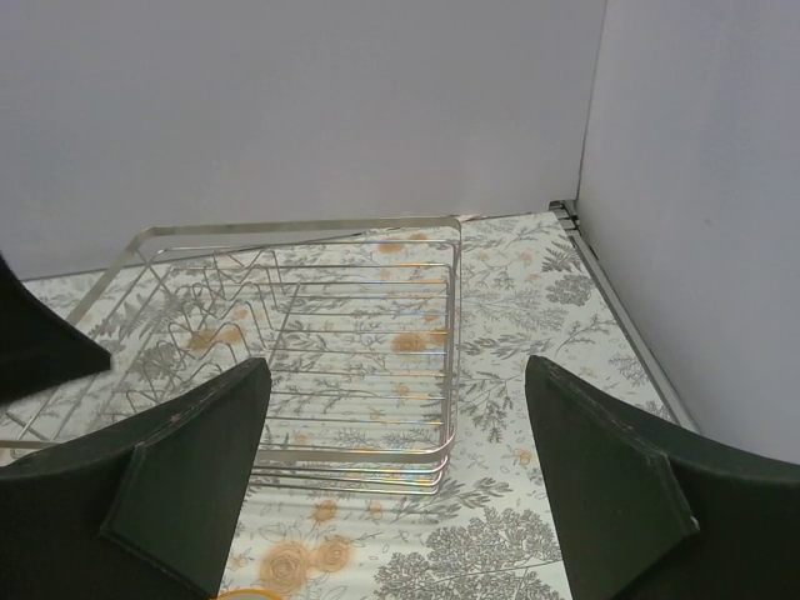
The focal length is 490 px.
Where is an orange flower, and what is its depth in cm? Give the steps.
Pixel: (284, 565)
Edge pixels: (260, 568), (308, 568)
Size in the image = 308 − 260 = 48 px
Real size ≈ 4.1 cm
Depth = focal length × real size / size in the image = 490 × 4.1 / 48 = 41.9 cm
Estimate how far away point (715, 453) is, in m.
0.08
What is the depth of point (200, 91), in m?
0.63
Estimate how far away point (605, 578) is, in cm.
9.0
